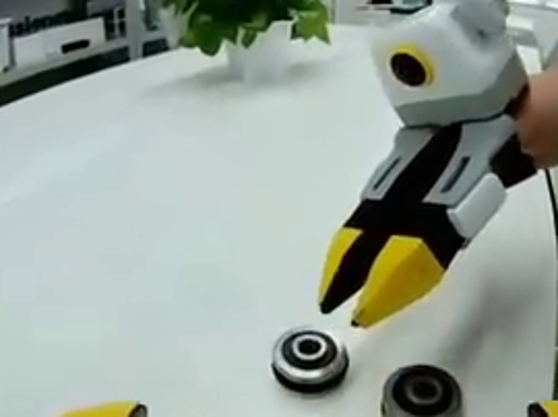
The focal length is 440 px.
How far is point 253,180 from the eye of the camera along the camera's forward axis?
1.563ft

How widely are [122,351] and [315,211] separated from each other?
0.219 meters

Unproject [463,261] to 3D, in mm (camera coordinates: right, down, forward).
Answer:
(147, 43, 327)

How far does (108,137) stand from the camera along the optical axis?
0.651 m

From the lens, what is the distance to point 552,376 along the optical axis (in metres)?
0.214

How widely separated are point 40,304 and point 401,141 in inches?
11.79

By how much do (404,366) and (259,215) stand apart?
210 mm

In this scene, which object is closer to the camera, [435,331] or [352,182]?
[435,331]

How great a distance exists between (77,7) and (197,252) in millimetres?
2864

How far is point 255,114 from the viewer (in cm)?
69.1

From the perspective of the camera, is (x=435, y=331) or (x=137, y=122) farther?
(x=137, y=122)

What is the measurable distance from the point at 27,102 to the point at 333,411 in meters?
1.071

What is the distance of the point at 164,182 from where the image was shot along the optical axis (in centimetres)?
48.8

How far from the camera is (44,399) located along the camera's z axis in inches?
9.05

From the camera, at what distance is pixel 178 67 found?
113.1cm

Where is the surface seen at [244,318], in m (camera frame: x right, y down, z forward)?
(-0.024, 0.074, 0.290)

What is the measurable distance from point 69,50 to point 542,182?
2.548 metres

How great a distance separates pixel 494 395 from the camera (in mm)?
213

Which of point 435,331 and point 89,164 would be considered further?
point 89,164

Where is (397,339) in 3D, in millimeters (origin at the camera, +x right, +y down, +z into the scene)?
(73, 84, 262)

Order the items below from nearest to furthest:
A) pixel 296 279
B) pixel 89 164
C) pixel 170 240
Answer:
pixel 296 279 < pixel 170 240 < pixel 89 164

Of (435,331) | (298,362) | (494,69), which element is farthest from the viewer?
(435,331)

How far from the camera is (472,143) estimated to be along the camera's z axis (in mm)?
214
